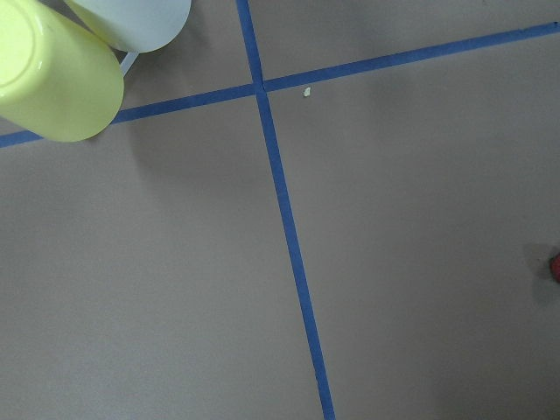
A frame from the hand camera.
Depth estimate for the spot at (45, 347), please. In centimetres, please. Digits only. 35.1
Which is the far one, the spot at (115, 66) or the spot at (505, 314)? spot at (505, 314)
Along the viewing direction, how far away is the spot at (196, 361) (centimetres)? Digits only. 35.6
